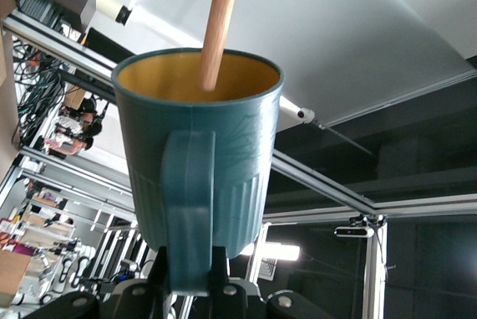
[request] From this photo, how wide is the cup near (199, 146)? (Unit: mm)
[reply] around 60 mm
